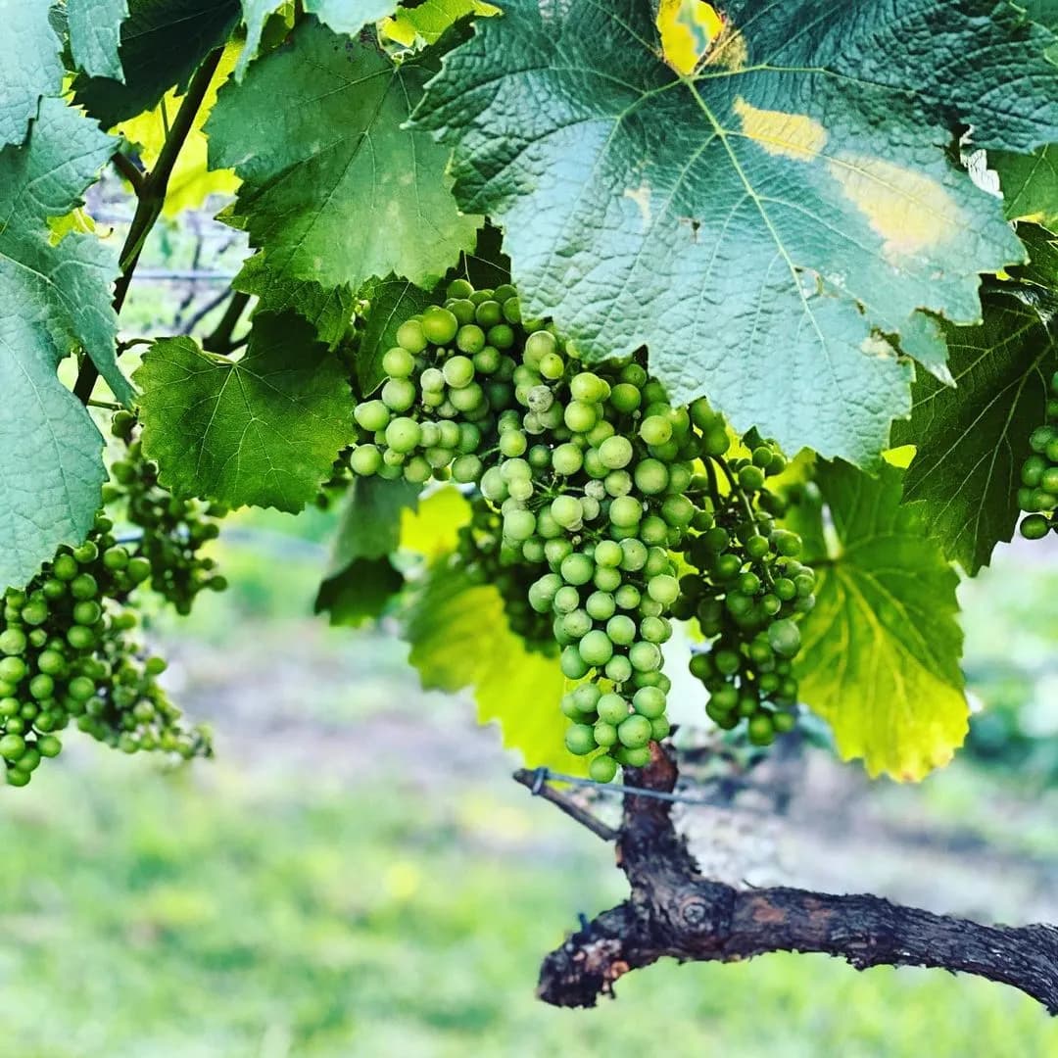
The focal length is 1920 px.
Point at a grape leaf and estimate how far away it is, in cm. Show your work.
Pixel: (884, 633)
Opposite edges: (855, 467), (902, 779)
Size in the image = √((902 − 855)² + (779 − 467)²) = 316 px
Real size ≈ 11.5 cm
Distance = focal length × real size ÷ size in the image = 1920 × 11.5 ÷ 316 = 69.9 cm
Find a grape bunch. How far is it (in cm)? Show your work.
Pixel: (595, 517)
Opposite edges: (412, 318), (785, 725)
Size in the image = √((785 − 412)² + (725 − 318)²) = 552 px
Real size ≈ 14.4 cm
Distance = focal length × real size ÷ size in the image = 1920 × 14.4 ÷ 552 = 50.1 cm
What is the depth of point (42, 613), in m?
0.561
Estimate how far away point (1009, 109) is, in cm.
47.9
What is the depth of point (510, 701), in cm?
76.6
